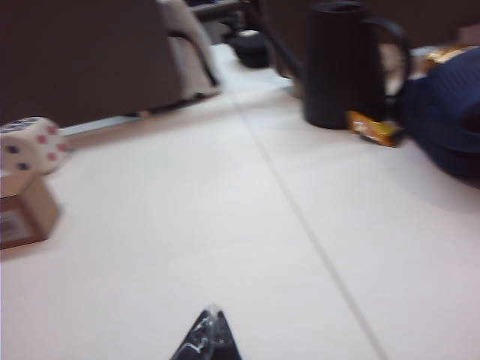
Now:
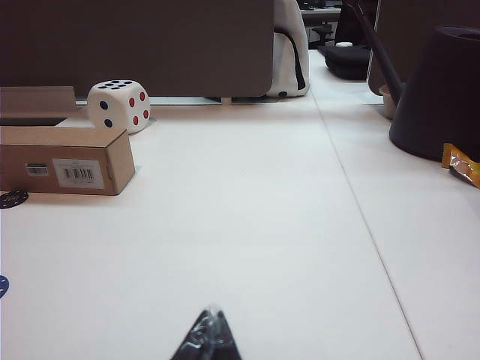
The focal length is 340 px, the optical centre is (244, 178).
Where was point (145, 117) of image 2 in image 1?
[62, 151]
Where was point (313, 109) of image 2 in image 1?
[231, 104]
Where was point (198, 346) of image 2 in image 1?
on the gripper
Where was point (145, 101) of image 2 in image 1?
[57, 135]
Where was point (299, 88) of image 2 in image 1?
[212, 86]
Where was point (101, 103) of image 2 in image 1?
[7, 148]
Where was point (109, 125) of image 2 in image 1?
[24, 168]
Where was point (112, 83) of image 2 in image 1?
[15, 124]
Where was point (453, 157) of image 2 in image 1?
[355, 123]
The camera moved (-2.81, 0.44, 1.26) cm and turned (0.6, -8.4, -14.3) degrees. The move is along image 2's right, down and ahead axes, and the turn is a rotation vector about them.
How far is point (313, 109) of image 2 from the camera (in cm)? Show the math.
In image 1: (231, 104)
Lens distortion: small
Corrected for the turn = (231, 104) rotated by (-0.6, 8.4, 14.3) degrees = (299, 112)
Shift in x = 299 - 313 = -14 px
Pixels from centre = 299 - 244 = 55 px
Depth = (focal length * move right - pixels from centre * move ahead) / shift = (340 * (-2.81) - 55 * 1.26) / (-14) = (-955.4 - 69.3) / (-14) = -1024.7 / (-14) = 73.2 cm
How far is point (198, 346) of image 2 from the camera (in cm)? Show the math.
In image 1: it moves with the camera, so can't triangulate
Depth by eye ~ 8.1 cm
